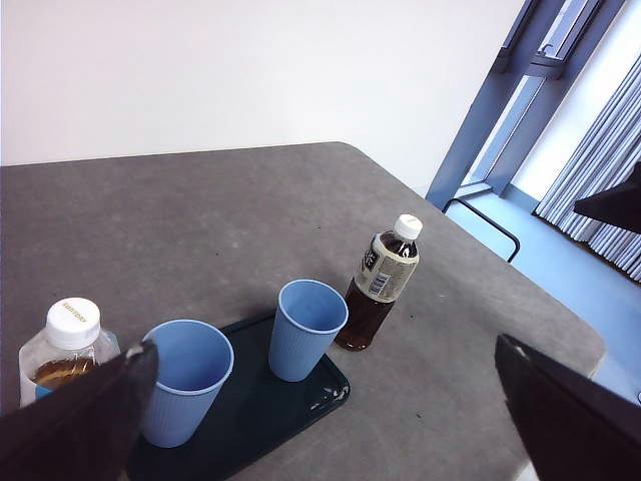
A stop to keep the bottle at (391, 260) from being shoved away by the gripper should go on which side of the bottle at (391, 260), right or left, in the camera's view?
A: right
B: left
A
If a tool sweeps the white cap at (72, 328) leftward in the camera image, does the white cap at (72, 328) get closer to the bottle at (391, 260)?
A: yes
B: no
B
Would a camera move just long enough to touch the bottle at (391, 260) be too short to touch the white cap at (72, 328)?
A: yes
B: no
B
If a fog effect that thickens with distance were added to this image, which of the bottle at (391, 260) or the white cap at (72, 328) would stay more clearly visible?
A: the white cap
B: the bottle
A
